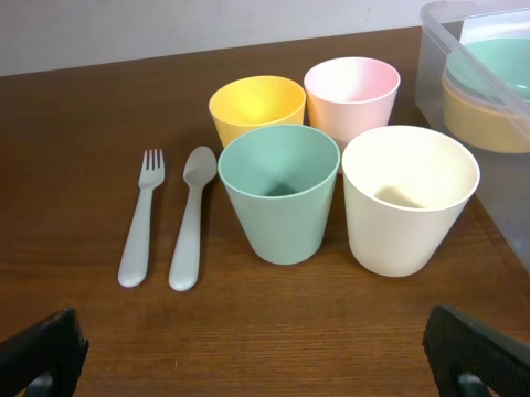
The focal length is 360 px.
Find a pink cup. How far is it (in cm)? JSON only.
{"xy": [351, 84], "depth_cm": 32.1}
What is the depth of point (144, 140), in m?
0.419
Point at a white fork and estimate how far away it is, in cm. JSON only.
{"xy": [133, 264], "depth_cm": 28.4}
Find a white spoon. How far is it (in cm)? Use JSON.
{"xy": [199, 171], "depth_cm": 35.2}
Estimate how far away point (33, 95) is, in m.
0.547
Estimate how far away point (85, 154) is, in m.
0.413
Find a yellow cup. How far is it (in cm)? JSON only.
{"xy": [261, 100], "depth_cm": 31.9}
